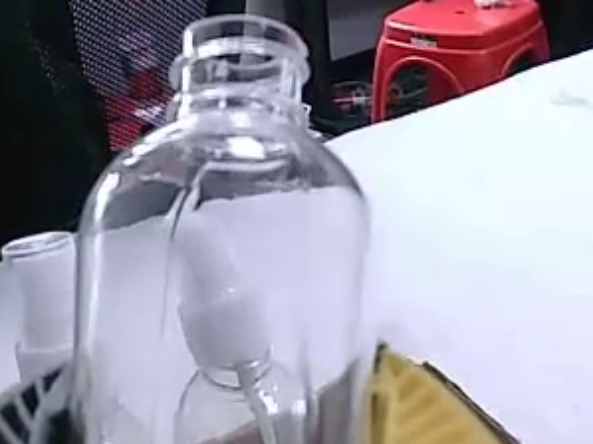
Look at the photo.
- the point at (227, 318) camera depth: 11 cm.
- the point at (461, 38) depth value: 178 cm.
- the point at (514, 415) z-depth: 37 cm.
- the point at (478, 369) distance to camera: 40 cm.
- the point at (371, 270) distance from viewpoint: 48 cm.
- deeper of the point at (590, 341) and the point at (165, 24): The point at (165, 24).
